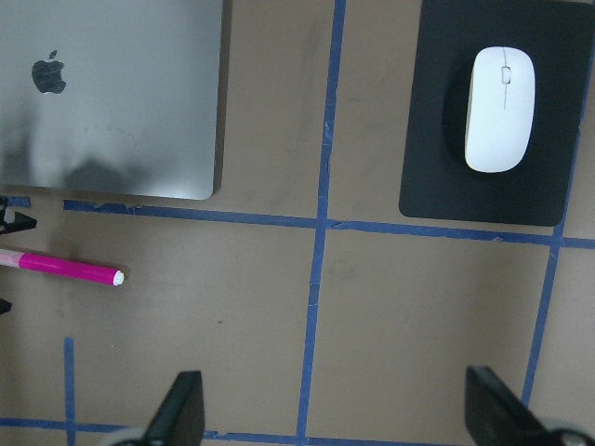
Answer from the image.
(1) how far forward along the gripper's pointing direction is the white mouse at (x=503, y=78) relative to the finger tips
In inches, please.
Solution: It's 10 in.
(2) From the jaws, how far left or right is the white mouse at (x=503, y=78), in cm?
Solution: Estimate: 17 cm to the right.
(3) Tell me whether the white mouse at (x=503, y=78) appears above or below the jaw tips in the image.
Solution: The white mouse at (x=503, y=78) appears above the jaw tips in the image.
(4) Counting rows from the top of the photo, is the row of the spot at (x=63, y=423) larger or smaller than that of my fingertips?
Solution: The row number is larger for the spot at (x=63, y=423).
